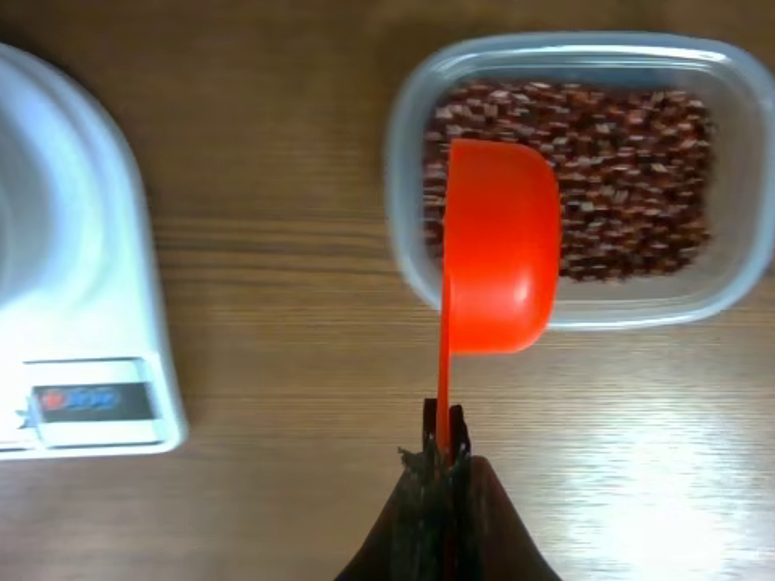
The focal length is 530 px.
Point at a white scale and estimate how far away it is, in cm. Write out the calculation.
Location: (62, 388)
Edges: (65, 76), (65, 455)
Size in the image = 455 - 76 = 379 px
Physical size ≈ 20.7 cm
Depth = focal length * physical size / size in the image = 530 * 20.7 / 379 = 28.9 cm
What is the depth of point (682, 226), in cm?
24.8
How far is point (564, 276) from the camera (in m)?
0.250
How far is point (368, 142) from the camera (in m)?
0.280
